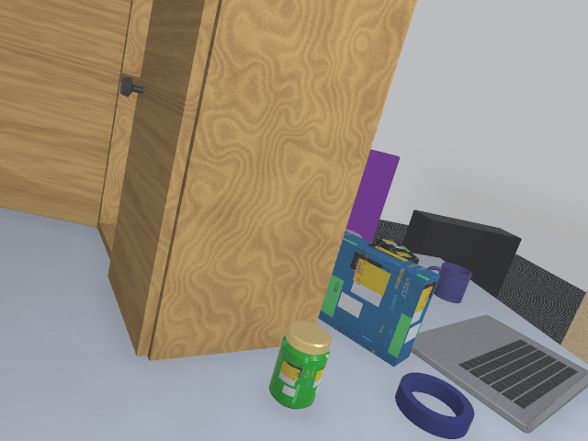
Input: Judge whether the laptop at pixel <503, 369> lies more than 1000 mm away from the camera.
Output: nope
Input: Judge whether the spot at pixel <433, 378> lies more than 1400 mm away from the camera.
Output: nope
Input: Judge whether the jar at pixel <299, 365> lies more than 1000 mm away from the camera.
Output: nope
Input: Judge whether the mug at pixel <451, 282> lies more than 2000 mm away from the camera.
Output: nope
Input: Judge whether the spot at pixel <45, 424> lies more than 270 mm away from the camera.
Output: yep
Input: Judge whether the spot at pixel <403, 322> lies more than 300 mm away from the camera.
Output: yep
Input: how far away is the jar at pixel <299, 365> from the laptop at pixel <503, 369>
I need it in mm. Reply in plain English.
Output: About 438 mm apart.
